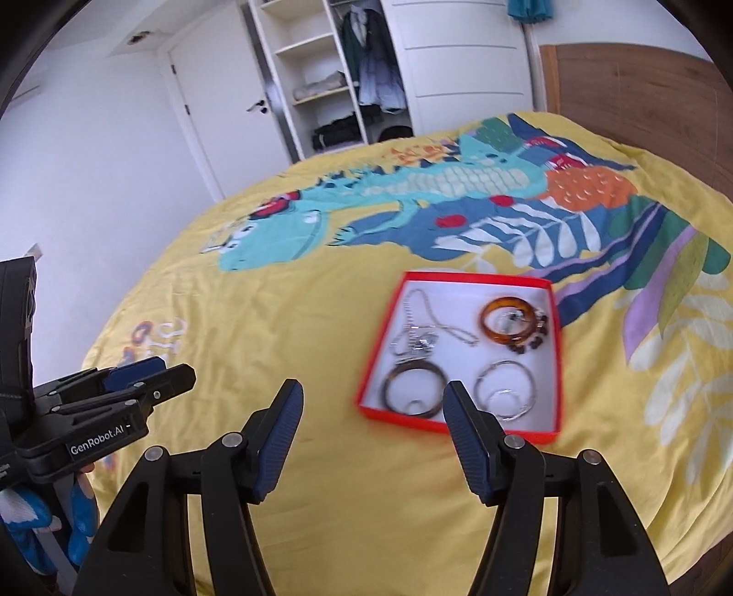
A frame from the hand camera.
Comparing the jewelry box located at <462, 362> with the spot at pixel <184, 170>, the nearer to the camera is the jewelry box located at <462, 362>.
Between the yellow bedspread located at <283, 322> and the spot at pixel <287, 473>, the object deeper in the scene is the yellow bedspread located at <283, 322>.
The depth of the spot at pixel <461, 472> is 228mm.
distance from the yellow bedspread located at <283, 322> to the spot at pixel <184, 170> is roughly 2360mm
The actual distance between the spot at pixel <511, 526> and the jewelry box located at <462, 362> is close to 280mm.
